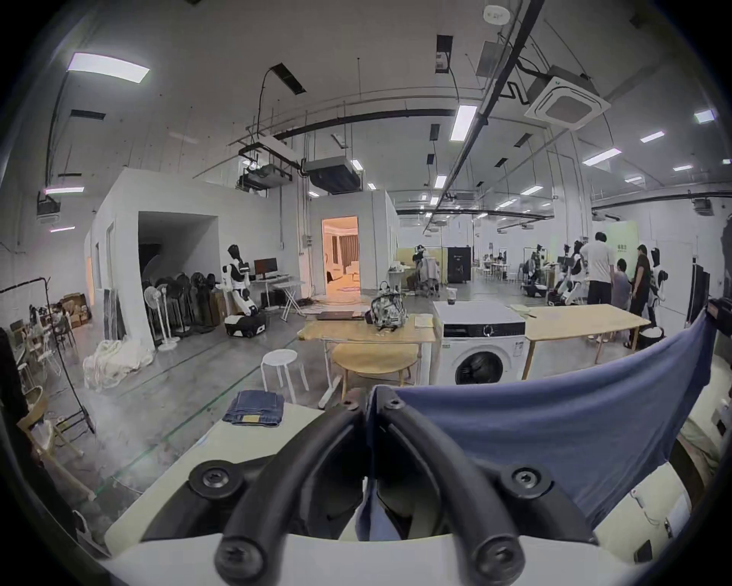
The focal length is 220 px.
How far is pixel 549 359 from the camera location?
211.7 cm

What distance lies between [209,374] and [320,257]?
16.150 ft

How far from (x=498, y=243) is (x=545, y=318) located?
21.842ft

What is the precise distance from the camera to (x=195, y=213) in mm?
3301

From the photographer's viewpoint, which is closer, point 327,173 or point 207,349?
point 207,349

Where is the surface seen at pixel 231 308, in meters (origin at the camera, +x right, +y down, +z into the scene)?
(-3.078, 0.333, 4.355)

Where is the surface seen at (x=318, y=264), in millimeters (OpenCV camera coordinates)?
(-1494, -898, 6592)

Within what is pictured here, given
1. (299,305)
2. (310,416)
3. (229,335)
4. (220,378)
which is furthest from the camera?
(299,305)

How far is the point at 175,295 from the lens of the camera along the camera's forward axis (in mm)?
3001

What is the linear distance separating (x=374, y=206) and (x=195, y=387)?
19.507 ft

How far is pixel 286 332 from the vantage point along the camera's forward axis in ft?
12.040

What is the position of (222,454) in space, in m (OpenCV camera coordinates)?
(-0.559, 0.624, 0.565)

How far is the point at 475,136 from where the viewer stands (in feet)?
10.666

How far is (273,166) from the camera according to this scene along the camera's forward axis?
173.08 inches

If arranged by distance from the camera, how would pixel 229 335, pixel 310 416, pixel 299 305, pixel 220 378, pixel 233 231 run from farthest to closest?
pixel 299 305, pixel 233 231, pixel 229 335, pixel 220 378, pixel 310 416

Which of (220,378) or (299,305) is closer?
(220,378)

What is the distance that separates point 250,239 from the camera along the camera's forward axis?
195.22 inches

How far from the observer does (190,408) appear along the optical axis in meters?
1.488

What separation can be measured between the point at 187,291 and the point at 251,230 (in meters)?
2.273

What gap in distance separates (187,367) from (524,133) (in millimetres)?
9994

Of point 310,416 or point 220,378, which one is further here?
point 220,378

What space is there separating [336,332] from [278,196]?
18.492 feet

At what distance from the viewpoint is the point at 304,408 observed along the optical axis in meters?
0.941
